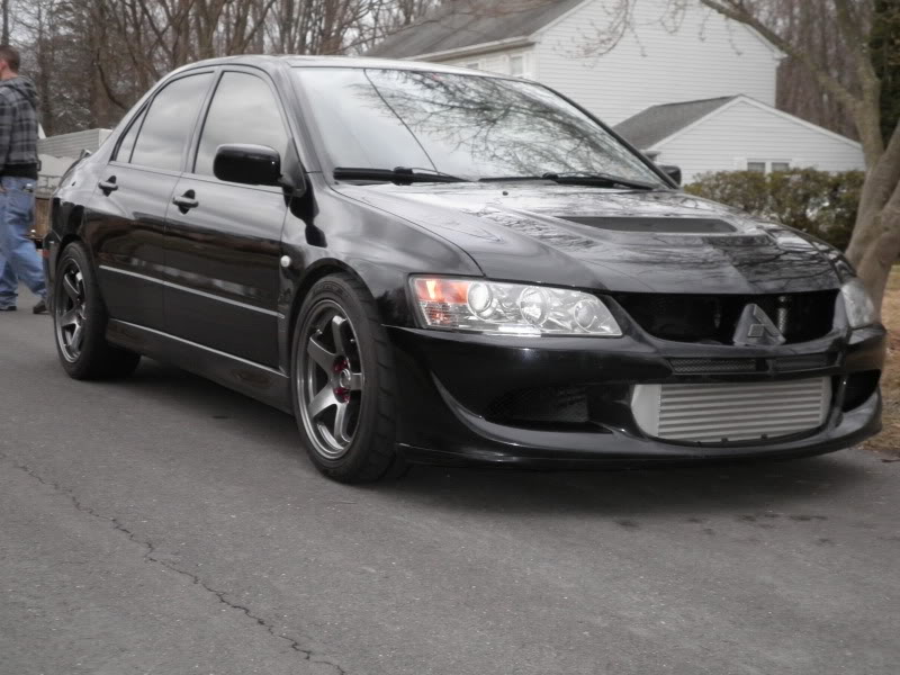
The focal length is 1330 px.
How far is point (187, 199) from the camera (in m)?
4.963
